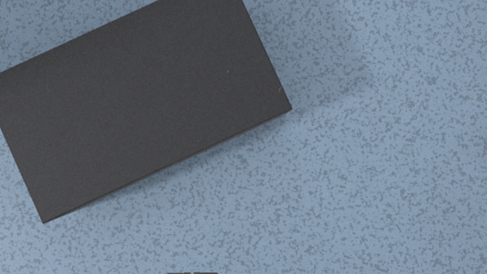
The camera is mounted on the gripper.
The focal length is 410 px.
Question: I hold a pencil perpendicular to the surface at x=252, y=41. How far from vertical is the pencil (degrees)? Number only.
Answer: 0

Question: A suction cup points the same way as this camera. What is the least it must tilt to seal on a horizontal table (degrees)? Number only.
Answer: 1

